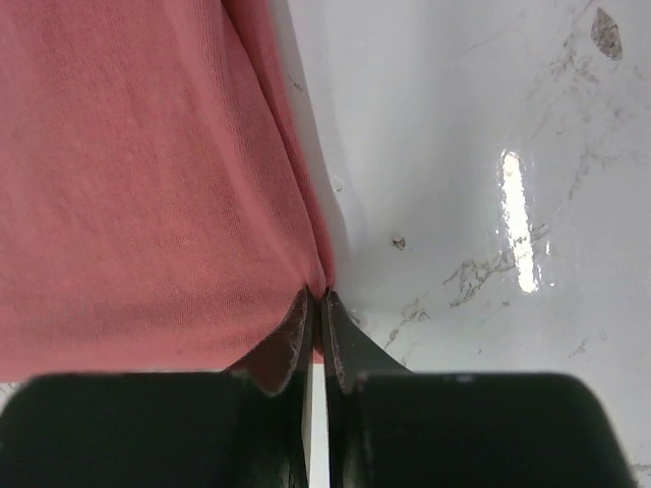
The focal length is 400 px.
(1) Camera-to-pixel (x=547, y=379) range? [millimetres] Format: JSON
Solution: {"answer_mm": 34}
(2) Tell me the distance from the camera to pixel (x=171, y=303). [millimetres] Format: JSON
Solution: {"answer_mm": 163}
(3) Say the depth of pixel (x=306, y=136). [millimetres] Format: JSON
Solution: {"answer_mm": 136}
(4) distance from pixel (x=134, y=42) to pixel (x=306, y=136)? [millimetres] Format: JSON
Solution: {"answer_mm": 66}
(5) How much distance separates the camera from pixel (x=134, y=42)? [millimetres] Format: JSON
Solution: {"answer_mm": 132}
(6) Is pixel (x=116, y=128) more than 200 mm from where the picture was taken? Format: JSON
Solution: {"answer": false}
(7) distance camera pixel (x=298, y=292)
[millimetres] Format: JSON
Solution: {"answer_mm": 140}
